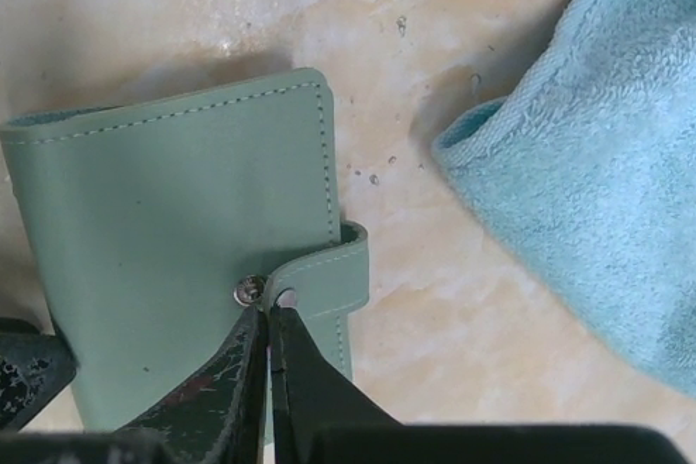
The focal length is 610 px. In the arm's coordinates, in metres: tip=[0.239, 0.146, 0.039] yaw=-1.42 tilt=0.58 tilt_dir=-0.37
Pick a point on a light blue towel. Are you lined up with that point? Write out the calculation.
Light blue towel: pixel (671, 168)
Where the gripper would land: (242, 270)
Offset right in the image ≈ 0.135 m
Offset up in the image ≈ 0.024 m
Image right, in the arm's axes = (cos(yaw), sin(yaw)) = (cos(-1.42), sin(-1.42)) = (0.150, -0.989)
Image up, in the arm's axes = (-sin(yaw), cos(yaw)) = (0.989, 0.150)
Move = offset right × image right + offset up × image up = 0.135 × (0.150, -0.989) + 0.024 × (0.989, 0.150) = (0.044, -0.130) m
Goal = tip + move = (0.239, 0.146) + (0.044, -0.130) = (0.283, 0.016) m
Length of the move = √(0.044² + (-0.130)²) = 0.137 m
Lined up (within 0.02 m)? 0.137 ≥ 0.02, so no
